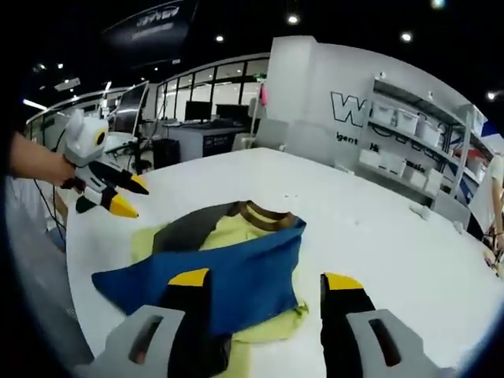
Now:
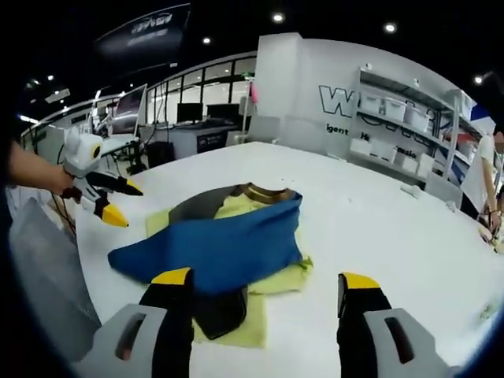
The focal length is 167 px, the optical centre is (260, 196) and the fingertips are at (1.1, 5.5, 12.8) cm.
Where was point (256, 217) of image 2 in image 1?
[252, 248]
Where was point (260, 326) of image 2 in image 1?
[243, 374]
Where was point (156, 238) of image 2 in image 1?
[137, 268]
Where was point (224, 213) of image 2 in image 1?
[216, 237]
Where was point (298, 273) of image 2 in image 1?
[290, 321]
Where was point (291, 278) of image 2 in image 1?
[282, 326]
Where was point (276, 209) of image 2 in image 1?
[275, 238]
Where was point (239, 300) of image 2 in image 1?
[222, 350]
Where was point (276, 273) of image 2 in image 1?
[265, 321]
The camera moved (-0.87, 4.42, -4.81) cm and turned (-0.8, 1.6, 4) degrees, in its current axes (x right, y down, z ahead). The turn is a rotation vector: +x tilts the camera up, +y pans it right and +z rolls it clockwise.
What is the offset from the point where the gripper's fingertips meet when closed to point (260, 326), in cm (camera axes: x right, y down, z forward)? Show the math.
Same point in image 1: (243, 374)
Lens distortion: too large to triangulate
Depth ≈ 15.1 cm
Right of the camera ≈ -0.1 cm
Down from the camera ≈ 15.1 cm
Offset = (right, down, depth) − fingertips = (-0.1, 15.1, 15.1) − (1.1, 5.5, 12.8) = (-1.2, 9.6, 2.3) cm
Between the fingers? no
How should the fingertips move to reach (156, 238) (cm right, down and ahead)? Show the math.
Same point in image 1: (137, 268)
Lens distortion: too large to triangulate
Depth ≈ 20.2 cm
Right of the camera ≈ -15.2 cm
Down from the camera ≈ 6.0 cm
Offset = (right, down, depth) − fingertips = (-15.2, 6.0, 20.2) − (1.1, 5.5, 12.8) = (-16.3, 0.5, 7.4) cm
Between the fingers? no
